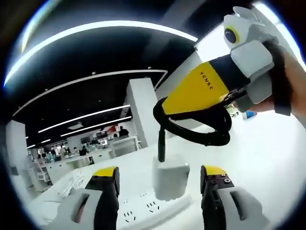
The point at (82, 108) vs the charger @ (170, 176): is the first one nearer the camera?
no
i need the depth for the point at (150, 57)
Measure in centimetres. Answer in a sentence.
From where the picture was taken, the point at (150, 57) is about 233.5 cm away.
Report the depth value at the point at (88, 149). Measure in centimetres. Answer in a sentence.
From the viewpoint of this photo, the point at (88, 149) is 199.6 cm away.
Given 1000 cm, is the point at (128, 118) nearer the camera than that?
yes
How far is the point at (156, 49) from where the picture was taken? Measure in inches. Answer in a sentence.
The estimated depth of the point at (156, 49) from the camera is 82.4 in.
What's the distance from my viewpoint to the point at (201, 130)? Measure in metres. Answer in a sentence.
The z-distance from the camera to the point at (201, 130) is 0.933 m.
